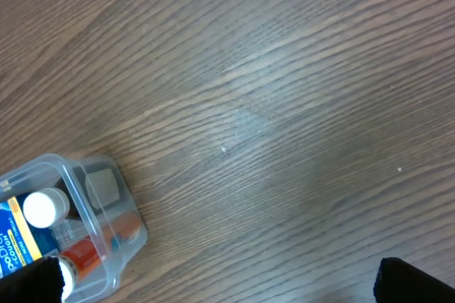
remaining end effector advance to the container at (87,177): 196 mm.
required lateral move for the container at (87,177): Left.
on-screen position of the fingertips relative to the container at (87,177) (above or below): Below.
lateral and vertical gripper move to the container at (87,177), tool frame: 118 mm to the left, 74 mm down.
